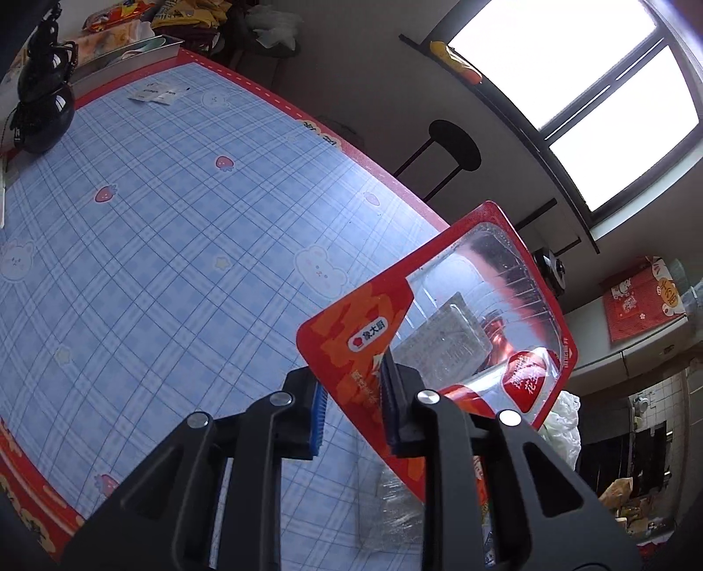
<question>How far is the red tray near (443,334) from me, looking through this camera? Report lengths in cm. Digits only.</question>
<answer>12.8</answer>
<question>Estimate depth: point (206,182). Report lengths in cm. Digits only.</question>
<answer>27.4</answer>
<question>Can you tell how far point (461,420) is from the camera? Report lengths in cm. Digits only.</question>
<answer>6.6</answer>
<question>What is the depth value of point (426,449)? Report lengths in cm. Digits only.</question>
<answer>6.6</answer>
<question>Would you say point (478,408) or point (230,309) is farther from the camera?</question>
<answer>point (230,309)</answer>
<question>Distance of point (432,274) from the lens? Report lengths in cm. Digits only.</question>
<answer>13.5</answer>
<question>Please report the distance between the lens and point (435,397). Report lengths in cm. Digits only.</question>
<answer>7.7</answer>
